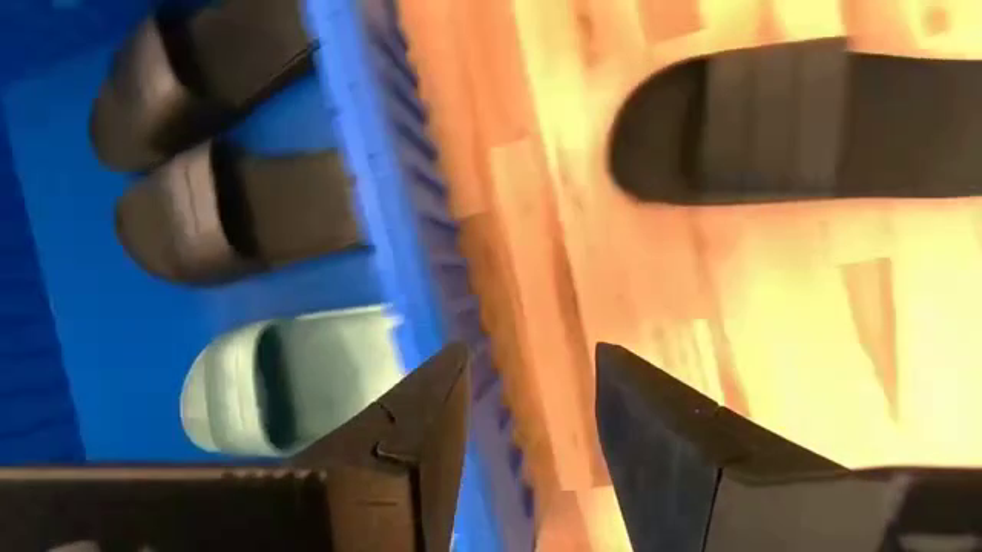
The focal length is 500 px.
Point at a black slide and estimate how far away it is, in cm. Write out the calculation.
Position in the image: (809, 120)
Endpoints: (792, 43), (797, 199)
Span in the image = √((797 − 792)² + (199 − 43)²) = 156 px
Real span ≈ 10.1 cm
Depth = focal length × real span ÷ span in the image = 500 × 10.1 ÷ 156 = 32.4 cm
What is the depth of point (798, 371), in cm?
35.4
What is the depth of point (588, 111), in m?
0.383
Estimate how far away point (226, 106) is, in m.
0.398
